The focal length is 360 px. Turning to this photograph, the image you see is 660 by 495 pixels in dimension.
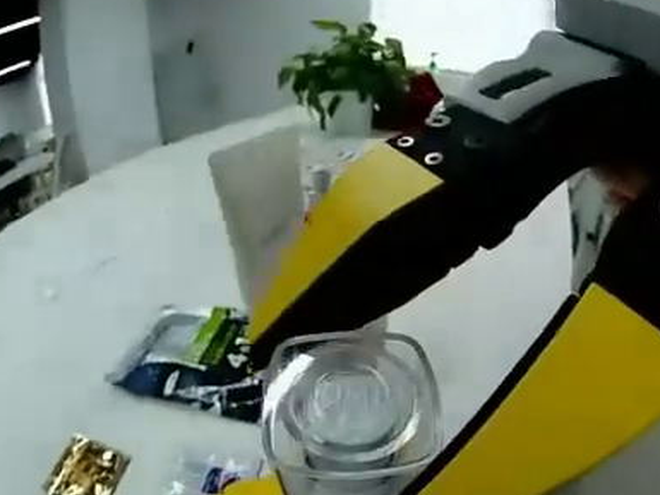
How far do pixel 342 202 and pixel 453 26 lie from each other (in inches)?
97.61

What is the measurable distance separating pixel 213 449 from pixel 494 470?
9.31 inches

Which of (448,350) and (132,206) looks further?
(132,206)

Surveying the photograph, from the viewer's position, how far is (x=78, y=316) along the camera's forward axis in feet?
1.157

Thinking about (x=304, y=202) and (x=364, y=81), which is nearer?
(x=304, y=202)

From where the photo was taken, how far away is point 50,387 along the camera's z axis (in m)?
0.257

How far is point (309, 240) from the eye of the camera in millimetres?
67

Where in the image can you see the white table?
(11,372)

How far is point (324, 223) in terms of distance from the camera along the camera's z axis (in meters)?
0.067

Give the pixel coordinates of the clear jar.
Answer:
(348, 427)

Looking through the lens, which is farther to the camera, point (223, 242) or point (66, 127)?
point (66, 127)

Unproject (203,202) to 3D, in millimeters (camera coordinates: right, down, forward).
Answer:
(-221, -83, 608)

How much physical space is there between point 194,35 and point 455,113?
11.603ft

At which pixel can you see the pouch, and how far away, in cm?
(186,358), 28.9 cm

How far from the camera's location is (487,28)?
1.836 meters

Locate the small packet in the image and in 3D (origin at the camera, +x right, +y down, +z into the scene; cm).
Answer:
(86, 477), at (-18.6, 16.0, 18.4)

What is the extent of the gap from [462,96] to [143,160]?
43.34 inches

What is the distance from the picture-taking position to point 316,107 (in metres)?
0.965

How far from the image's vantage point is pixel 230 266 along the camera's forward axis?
420 millimetres

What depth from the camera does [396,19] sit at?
207.1 cm

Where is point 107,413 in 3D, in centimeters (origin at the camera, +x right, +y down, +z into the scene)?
(-18.9, 13.0, 23.8)
